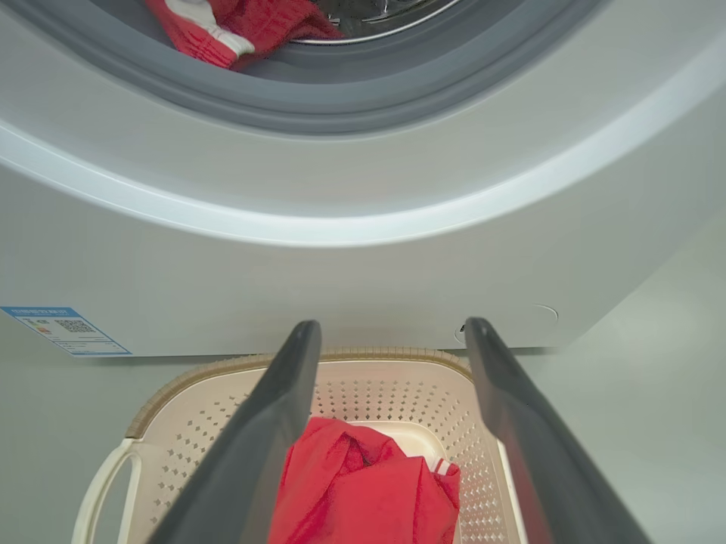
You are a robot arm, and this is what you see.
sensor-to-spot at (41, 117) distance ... 197 mm
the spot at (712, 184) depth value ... 224 mm
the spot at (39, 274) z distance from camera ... 280 mm
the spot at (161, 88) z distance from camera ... 188 mm
